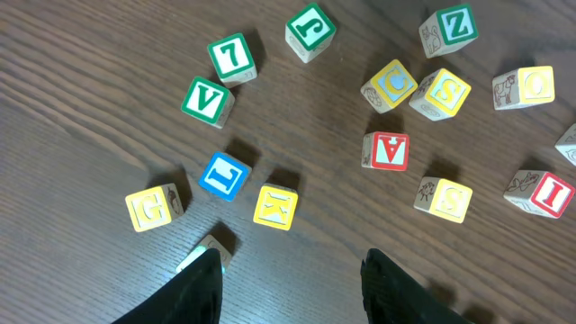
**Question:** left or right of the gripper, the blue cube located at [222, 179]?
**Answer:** left

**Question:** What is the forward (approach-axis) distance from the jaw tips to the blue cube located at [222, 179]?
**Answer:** approximately 12.9 centimetres

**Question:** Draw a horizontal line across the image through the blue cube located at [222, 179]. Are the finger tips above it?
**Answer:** no

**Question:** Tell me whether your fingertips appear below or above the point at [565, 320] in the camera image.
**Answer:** above

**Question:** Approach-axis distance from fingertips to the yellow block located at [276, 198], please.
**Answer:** approximately 12.4 centimetres

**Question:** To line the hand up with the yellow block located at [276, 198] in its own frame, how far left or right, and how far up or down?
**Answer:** 1.0 centimetres to the left / 5.5 centimetres down

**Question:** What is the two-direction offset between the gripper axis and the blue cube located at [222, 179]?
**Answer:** 5.2 centimetres to the left / 4.1 centimetres down

